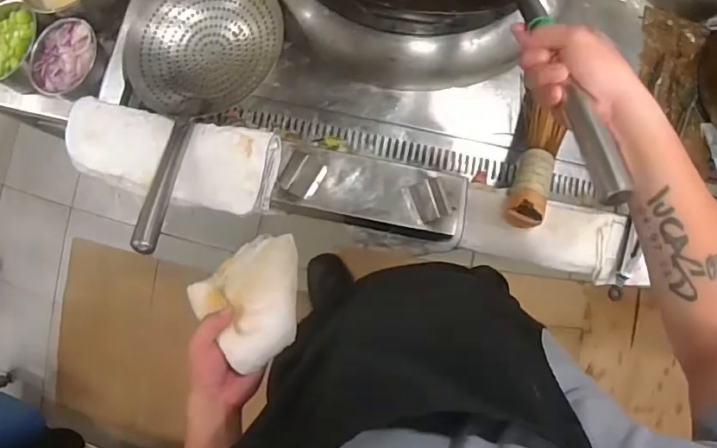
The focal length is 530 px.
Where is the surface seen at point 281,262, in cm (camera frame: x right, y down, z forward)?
(-8.7, 4.4, 60.0)

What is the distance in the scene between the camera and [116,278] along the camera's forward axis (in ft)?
4.66

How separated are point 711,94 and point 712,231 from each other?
566 mm

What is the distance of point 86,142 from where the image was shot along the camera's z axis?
0.67 metres

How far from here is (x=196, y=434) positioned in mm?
513

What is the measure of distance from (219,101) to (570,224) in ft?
1.71

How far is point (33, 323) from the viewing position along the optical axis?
4.611 feet

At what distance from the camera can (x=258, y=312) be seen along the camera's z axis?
542mm

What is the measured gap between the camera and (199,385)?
529mm

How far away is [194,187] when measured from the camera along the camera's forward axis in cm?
68.1

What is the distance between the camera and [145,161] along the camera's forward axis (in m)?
0.67

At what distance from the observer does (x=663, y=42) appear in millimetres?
767

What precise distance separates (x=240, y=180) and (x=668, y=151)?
0.50 meters

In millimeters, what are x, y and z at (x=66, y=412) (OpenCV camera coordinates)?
(-855, 570, 1321)

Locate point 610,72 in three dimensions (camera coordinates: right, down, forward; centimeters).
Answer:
(20.7, -12.2, 38.8)
